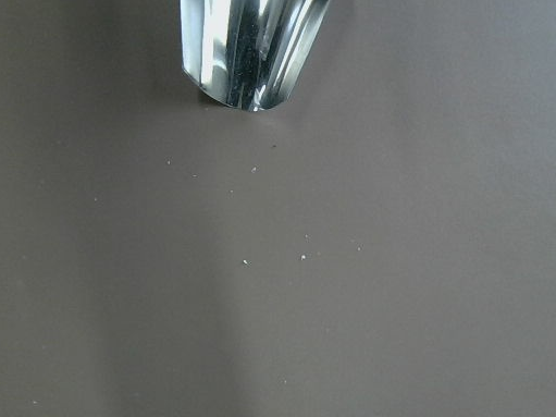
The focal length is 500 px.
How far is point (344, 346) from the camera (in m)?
0.347
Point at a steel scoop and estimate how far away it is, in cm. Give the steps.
Position in the image: (255, 1)
Edges: (182, 28), (318, 28)
Size in the image = 318 - 182 = 136 px
Real size ≈ 8.1 cm
Distance = focal length * real size / size in the image = 500 * 8.1 / 136 = 29.8 cm
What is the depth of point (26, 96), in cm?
32.8
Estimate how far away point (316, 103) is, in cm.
33.6
